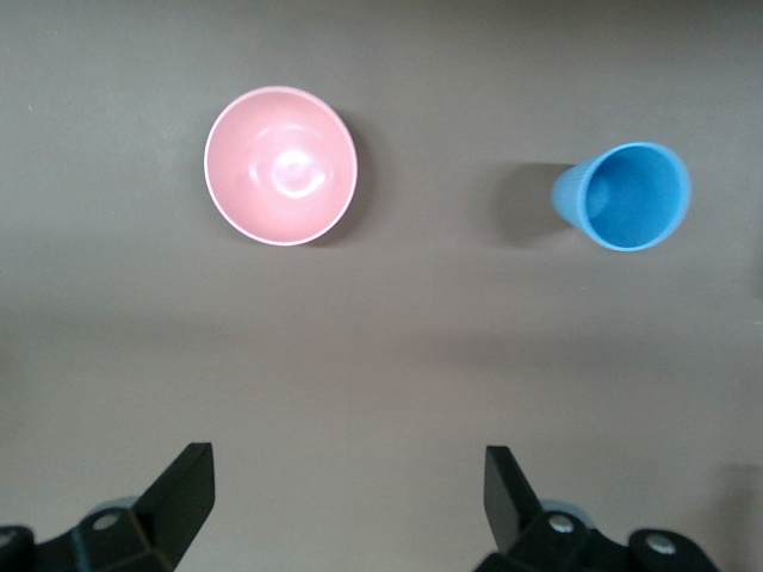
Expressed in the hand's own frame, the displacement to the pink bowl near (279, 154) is 3.4 inches left, 6.1 inches up and 11.8 inches forward.
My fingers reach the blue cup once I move 9.4 inches right, 4.4 inches up and 10.9 inches forward.
